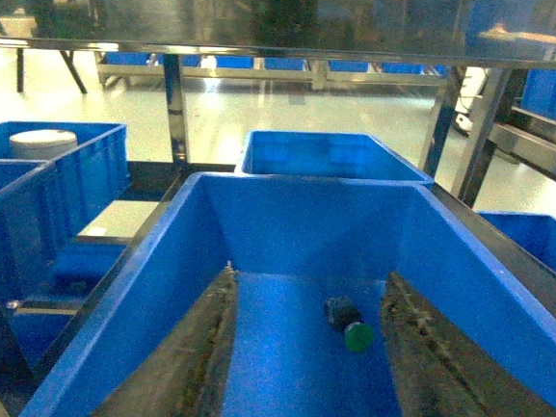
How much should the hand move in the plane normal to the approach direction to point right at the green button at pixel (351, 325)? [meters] Aligning the claw with the green button at pixel (351, 325) in the tool frame takes 0.086 m right and 0.311 m down.
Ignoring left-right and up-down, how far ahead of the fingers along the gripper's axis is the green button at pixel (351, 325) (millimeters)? Something like 255 mm.
